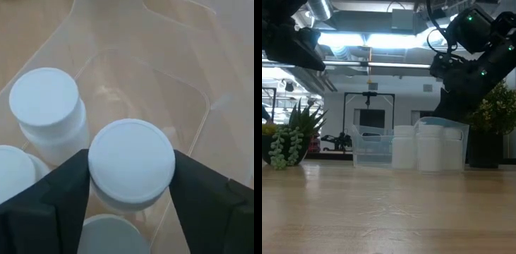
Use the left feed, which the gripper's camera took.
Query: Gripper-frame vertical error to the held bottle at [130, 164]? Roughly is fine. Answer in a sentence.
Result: In gripper coordinates, the vertical delta from the gripper's pointing axis to the held bottle at [130, 164] is 8 mm up.
